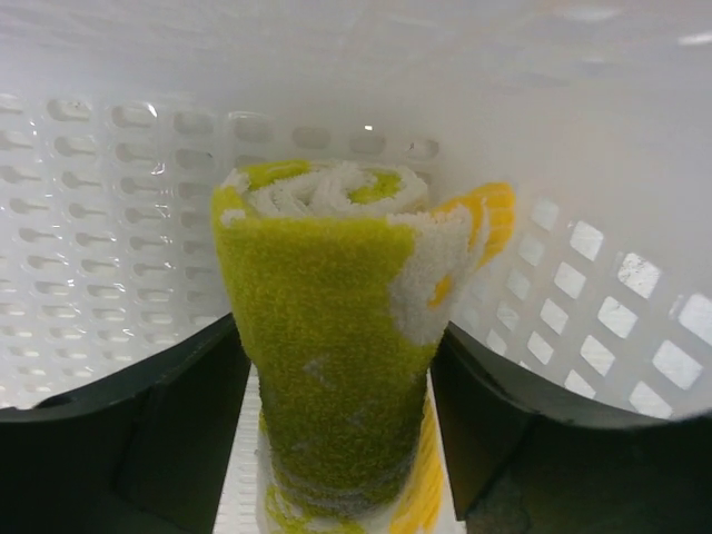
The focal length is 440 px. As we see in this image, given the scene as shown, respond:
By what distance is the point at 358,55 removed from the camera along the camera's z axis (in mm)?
112

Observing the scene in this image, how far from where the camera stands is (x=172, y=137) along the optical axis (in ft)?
0.40

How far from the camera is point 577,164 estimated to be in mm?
135

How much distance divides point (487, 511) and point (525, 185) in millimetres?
96

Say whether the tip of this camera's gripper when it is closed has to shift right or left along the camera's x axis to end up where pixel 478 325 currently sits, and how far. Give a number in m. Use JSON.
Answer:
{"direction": "right", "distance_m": 0.053}

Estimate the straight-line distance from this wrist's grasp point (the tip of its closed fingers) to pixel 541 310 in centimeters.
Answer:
7.9

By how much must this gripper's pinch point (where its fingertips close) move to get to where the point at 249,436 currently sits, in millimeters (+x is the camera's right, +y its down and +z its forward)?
(-40, 54, 39)

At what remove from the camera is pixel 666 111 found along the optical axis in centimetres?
12.8

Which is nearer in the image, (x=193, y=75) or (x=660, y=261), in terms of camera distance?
(x=193, y=75)

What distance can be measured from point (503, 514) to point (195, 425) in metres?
0.07

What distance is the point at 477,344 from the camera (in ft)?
0.37

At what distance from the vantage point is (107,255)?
13.8 cm

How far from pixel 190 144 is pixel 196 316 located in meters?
0.06

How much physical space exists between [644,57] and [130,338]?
0.606 feet

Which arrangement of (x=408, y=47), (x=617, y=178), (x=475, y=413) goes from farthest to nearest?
(x=617, y=178), (x=408, y=47), (x=475, y=413)

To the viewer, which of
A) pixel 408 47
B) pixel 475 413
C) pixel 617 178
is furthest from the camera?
pixel 617 178

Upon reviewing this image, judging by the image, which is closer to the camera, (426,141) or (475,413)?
(475,413)

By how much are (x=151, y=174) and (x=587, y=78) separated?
0.13 metres

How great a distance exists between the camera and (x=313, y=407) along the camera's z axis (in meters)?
0.10

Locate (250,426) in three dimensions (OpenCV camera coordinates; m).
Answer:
(-0.043, 0.065, 0.184)

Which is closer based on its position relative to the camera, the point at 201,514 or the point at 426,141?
the point at 201,514

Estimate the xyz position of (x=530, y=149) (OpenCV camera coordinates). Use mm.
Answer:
(53, -37, 131)

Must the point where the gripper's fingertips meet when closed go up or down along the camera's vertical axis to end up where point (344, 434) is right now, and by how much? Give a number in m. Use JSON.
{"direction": "down", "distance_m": 0.023}

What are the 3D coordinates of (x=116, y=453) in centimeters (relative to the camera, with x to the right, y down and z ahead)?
(-3.7, 2.8, 6.7)

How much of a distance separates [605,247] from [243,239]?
0.428ft

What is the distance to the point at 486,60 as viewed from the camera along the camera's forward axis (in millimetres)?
116

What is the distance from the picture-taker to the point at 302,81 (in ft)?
0.38
